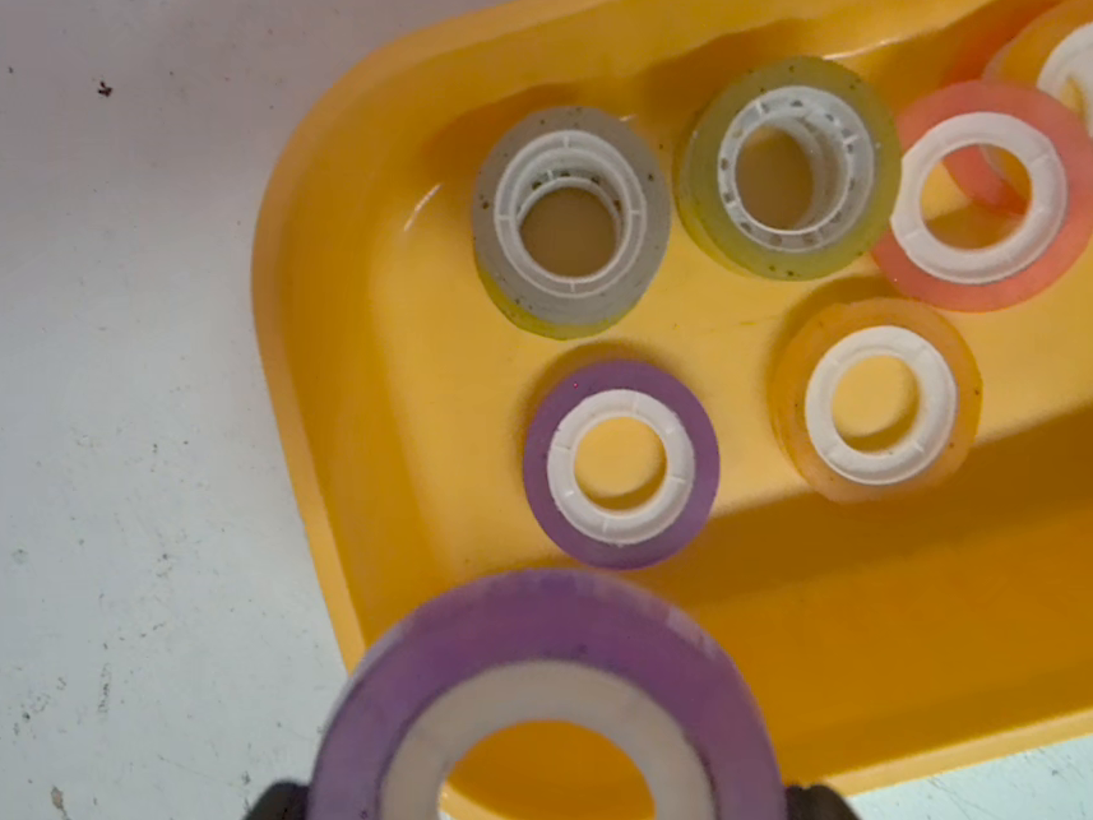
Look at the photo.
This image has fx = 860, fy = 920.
the on-screen vertical direction for getting the purple tape roll at <617, 392> to the greenish roll at <805, 100> is up
The side of the image the greenish roll at <805, 100> must move toward to reach the purple tape roll at <617, 392> is the left.
